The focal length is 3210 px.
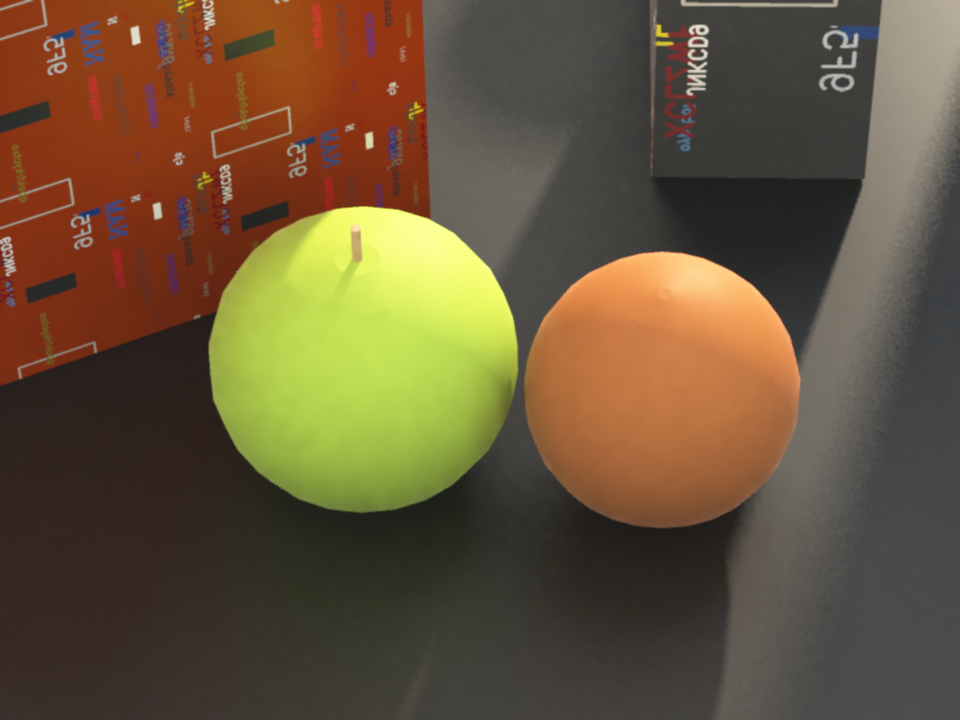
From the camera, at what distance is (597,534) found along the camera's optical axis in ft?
2.597

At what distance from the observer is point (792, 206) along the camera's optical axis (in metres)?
0.869

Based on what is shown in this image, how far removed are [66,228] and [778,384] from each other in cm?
18.2

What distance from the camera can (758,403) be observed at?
75.3cm

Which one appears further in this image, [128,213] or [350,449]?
[128,213]

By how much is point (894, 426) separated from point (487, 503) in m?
0.106

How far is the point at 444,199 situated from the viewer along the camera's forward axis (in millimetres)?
873

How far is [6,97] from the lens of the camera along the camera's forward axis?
763 millimetres

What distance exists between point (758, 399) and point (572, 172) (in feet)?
0.479

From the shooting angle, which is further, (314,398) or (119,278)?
(119,278)

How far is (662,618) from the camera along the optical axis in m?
0.773

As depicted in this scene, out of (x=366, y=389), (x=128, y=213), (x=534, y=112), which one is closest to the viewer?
(x=366, y=389)

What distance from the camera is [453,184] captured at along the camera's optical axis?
877 millimetres

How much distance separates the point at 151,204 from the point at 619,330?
0.434 feet

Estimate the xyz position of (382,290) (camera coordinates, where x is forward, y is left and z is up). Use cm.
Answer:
(75.5, 2.3, 1.6)

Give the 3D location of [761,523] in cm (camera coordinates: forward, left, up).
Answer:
(79.3, -6.9, -4.0)

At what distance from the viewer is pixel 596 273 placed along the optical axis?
2.529 ft

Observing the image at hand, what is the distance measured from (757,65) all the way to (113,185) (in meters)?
0.174

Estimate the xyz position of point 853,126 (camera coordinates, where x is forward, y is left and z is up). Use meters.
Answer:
(0.861, -0.100, 0.063)

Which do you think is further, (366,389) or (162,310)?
(162,310)

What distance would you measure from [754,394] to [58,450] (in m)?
0.182

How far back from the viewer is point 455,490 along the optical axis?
2.631 ft

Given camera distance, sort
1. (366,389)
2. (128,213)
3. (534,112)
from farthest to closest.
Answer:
(534,112) > (128,213) > (366,389)
